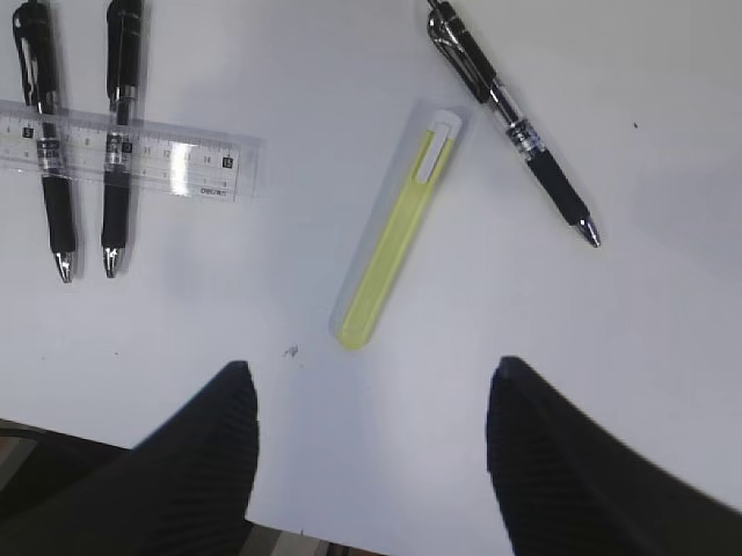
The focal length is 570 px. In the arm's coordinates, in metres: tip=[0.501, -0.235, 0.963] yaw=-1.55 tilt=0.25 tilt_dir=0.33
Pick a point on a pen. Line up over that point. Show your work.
Pen: pixel (446, 29)
Where the gripper would land: (386, 243)
Error right in the image ~ 0.027 m
Error up in the image ~ 0.101 m
Image right, in the arm's axes = (cos(yaw), sin(yaw)) = (cos(-1.55), sin(-1.55)) = (0.021, -1.000)
Image up, in the arm's axes = (-sin(yaw), cos(yaw)) = (1.000, 0.021)
Move = error right * image right + error up * image up = 0.027 * (0.021, -1.000) + 0.101 * (1.000, 0.021) = (0.102, -0.025) m
Target = tip + move = (0.501, -0.235) + (0.102, -0.025) = (0.603, -0.260) m
Distance to move = sqrt(0.102**2 + (-0.025)**2) = 0.105 m
Already lined up (within 0.02 m)? 0.105 >= 0.02, so no
